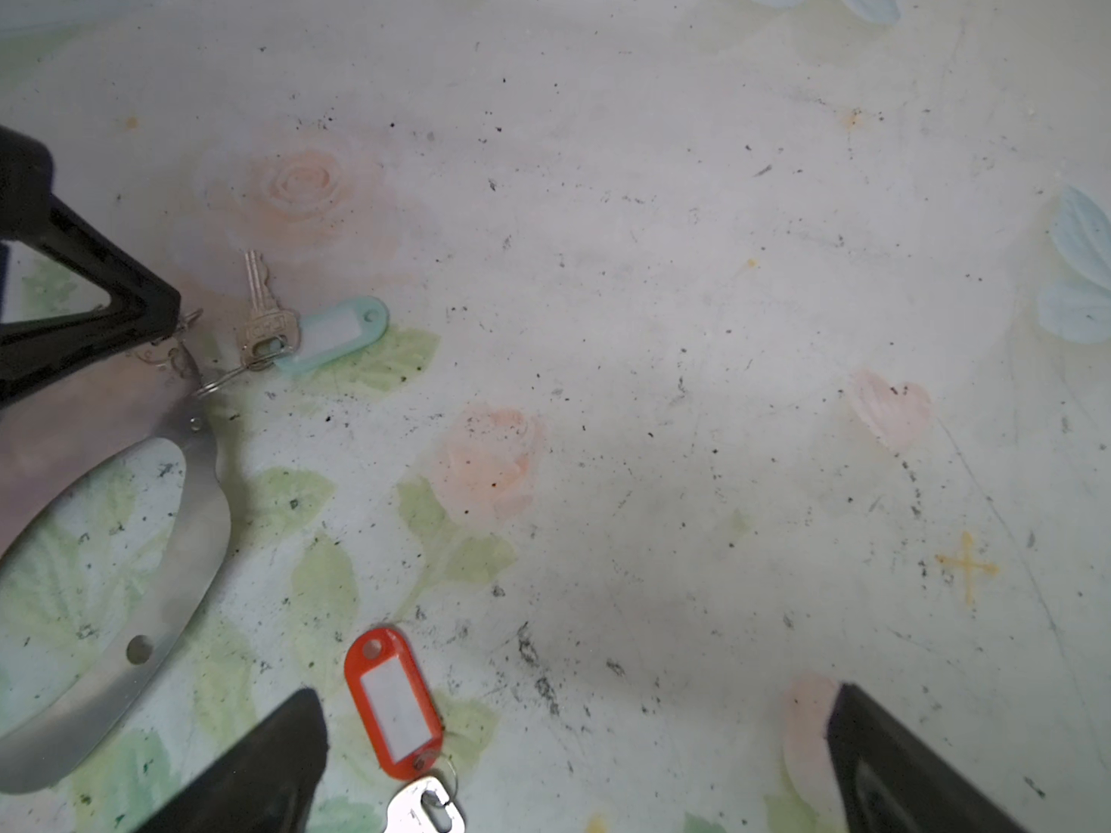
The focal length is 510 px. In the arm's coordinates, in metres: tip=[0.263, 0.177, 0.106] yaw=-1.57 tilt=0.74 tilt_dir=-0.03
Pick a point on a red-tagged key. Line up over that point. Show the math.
Red-tagged key: pixel (392, 702)
Where the gripper would land: (562, 646)
Error right in the image: about -0.060 m
Error up in the image: about -0.017 m
Image right, in the arm's axes = (cos(yaw), sin(yaw)) = (cos(-1.57), sin(-1.57)) = (0.001, -1.000)
Image up, in the arm's axes = (-sin(yaw), cos(yaw)) = (1.000, 0.001)
Move = error right * image right + error up * image up = -0.060 * (0.001, -1.000) + (-0.017) * (1.000, 0.001) = (-0.017, 0.060) m
Target = tip + move = (0.263, 0.177) + (-0.017, 0.060) = (0.246, 0.237) m
Distance to move = sqrt((-0.017)^2 + 0.060^2) = 0.062 m
Lined up before moving (within 0.02 m)? 0.062 >= 0.02, so no
